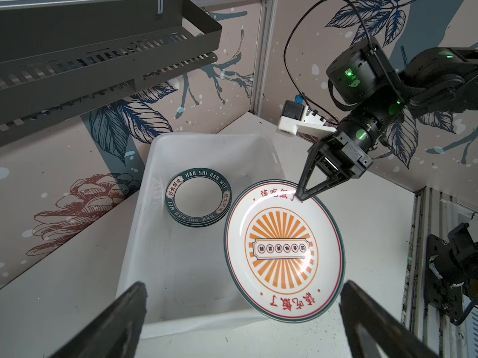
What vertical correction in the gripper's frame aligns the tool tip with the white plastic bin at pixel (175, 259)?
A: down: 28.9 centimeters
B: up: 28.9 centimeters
A

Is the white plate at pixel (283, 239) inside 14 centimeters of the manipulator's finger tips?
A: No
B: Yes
A

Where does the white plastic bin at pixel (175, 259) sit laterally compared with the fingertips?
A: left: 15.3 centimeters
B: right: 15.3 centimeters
A

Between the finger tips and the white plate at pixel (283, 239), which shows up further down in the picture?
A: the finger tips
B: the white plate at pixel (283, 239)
A

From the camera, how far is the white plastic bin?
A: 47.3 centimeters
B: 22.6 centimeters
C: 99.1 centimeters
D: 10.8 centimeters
A

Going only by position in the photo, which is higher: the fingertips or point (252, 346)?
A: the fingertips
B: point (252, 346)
A

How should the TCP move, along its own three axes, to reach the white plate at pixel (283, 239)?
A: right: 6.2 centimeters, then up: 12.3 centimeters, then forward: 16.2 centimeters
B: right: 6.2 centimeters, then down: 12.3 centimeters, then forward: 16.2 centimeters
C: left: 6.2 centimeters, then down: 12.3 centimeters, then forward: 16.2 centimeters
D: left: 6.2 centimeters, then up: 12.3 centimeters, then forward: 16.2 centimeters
B

